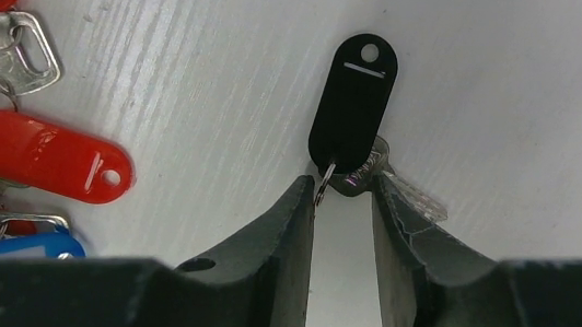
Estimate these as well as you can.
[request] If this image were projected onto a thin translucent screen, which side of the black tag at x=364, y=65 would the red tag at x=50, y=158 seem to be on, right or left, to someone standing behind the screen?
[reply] right
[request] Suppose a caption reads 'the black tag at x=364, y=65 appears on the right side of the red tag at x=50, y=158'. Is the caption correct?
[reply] yes
